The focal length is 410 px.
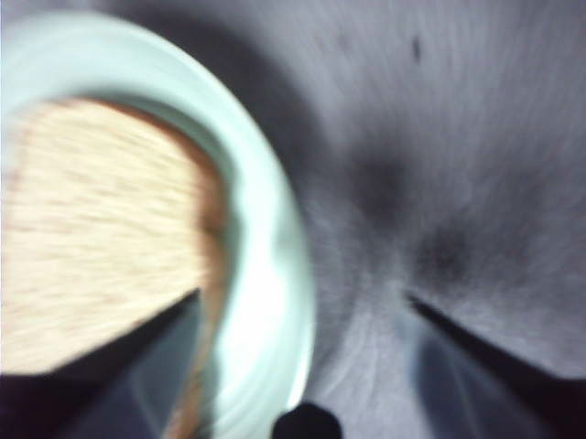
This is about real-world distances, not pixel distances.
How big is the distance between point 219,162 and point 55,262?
8.8 cm

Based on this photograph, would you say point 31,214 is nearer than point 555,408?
No

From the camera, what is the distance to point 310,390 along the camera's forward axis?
16.5cm

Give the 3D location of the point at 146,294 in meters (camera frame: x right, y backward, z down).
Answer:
(-0.061, -0.164, 0.031)

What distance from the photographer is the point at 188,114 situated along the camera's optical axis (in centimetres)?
16.3

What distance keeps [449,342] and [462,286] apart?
0.049 m

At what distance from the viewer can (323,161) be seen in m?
0.154

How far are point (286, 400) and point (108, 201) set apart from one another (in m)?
0.104

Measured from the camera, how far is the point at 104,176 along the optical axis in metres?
0.169

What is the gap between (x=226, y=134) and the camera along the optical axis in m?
0.154

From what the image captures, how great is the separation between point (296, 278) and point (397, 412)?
0.211ft

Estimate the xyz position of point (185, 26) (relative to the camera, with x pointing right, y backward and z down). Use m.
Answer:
(-0.047, -0.169, -0.078)

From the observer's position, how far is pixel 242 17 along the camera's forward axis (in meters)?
0.159

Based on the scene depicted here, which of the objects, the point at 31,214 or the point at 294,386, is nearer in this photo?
the point at 294,386

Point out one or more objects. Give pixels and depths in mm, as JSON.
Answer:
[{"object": "bread", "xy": [100, 228], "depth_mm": 171}]

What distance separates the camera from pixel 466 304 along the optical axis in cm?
14.0

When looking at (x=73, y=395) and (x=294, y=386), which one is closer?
(x=73, y=395)

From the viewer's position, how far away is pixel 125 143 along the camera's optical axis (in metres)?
0.163
